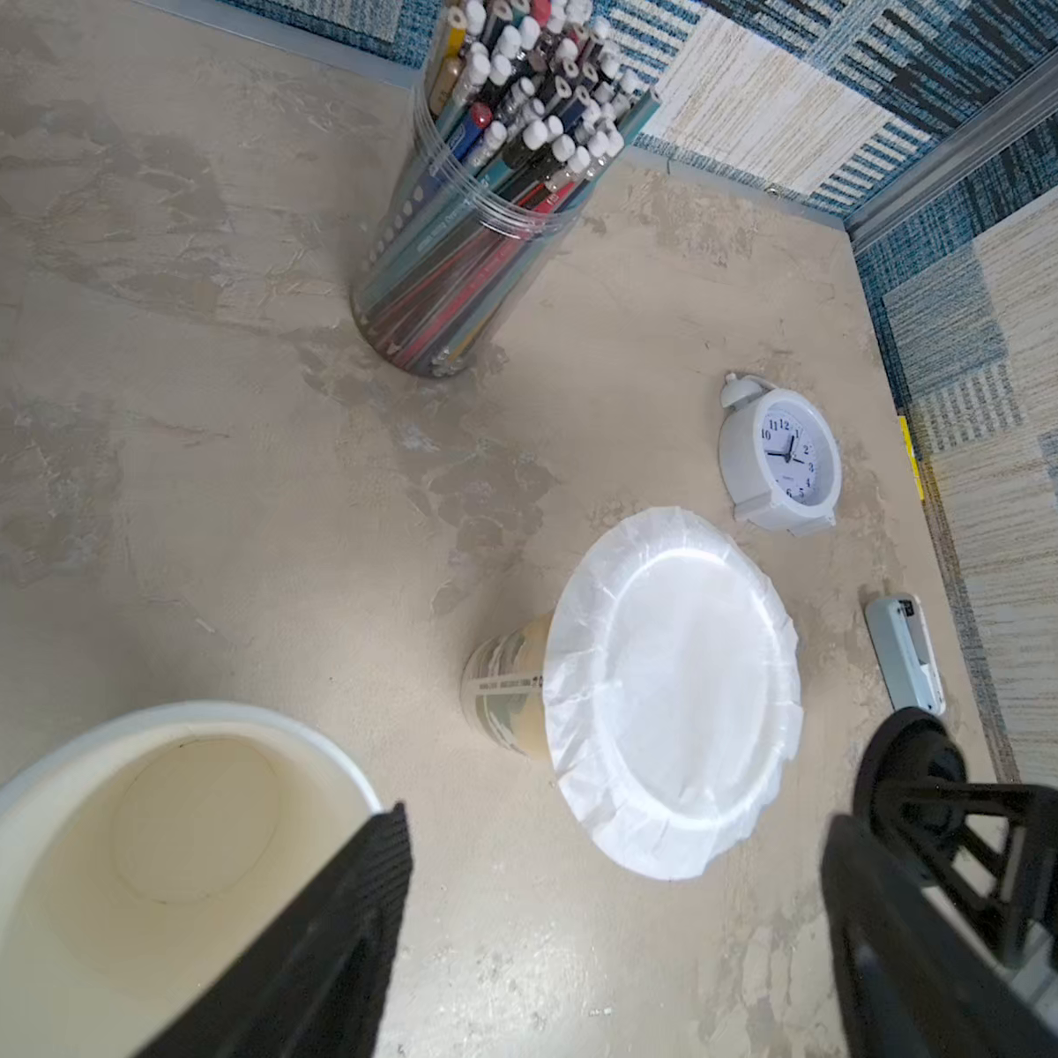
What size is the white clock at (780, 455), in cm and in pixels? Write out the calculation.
True span ~ 11.2 cm
Edge pixels: (776, 530), (784, 389)
Apparent span = sqrt((784 - 776)**2 + (530 - 389)**2) = 141 px
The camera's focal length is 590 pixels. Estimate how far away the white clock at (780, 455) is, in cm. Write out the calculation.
Distance from the camera = focal length * true span / apparent span = 590 * 11.2 / 141 = 46.9 cm
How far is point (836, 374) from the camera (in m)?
0.608
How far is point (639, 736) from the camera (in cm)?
19.0
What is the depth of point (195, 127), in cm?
33.0
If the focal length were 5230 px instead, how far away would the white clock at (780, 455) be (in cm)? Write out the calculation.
Distance from the camera = focal length * true span / apparent span = 5230 * 11.2 / 141 = 415.4 cm
